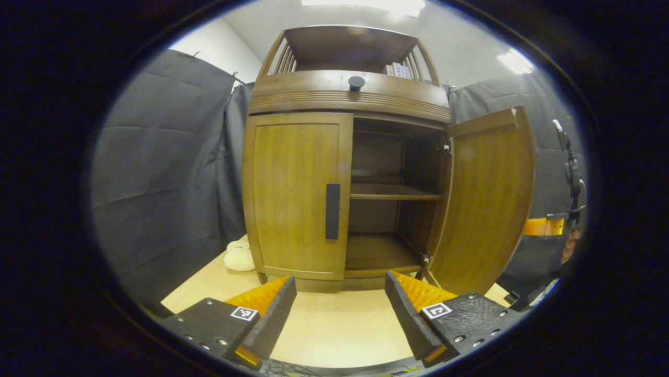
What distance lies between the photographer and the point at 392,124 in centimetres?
41.9

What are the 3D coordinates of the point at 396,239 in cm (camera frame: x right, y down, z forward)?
(30.0, 26.6, 73.2)

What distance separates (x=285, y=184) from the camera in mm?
412

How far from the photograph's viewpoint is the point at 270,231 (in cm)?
43.9

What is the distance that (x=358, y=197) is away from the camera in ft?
1.38

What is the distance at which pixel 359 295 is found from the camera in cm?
47.7

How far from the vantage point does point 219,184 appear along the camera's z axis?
1042 millimetres

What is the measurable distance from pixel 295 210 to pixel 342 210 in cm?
12.1

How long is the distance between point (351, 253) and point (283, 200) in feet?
1.21

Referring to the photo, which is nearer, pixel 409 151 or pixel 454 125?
pixel 454 125

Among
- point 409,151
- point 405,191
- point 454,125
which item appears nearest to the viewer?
point 454,125

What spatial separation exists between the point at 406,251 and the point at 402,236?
0.12m

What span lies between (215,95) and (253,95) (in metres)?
1.04

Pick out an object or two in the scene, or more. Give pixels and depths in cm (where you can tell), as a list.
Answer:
- table [335, 325]
- dark vertical handle [332, 211]: 38.6 cm
- wooden shoe cabinet [347, 94]: 36.3 cm
- cream plush toy [239, 256]: 54.8 cm

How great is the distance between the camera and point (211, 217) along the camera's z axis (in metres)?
0.96

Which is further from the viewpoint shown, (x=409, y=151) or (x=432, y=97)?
(x=409, y=151)

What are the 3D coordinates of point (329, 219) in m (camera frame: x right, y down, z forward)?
(-0.012, 0.078, 0.390)

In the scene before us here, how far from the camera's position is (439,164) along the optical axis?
0.44 meters
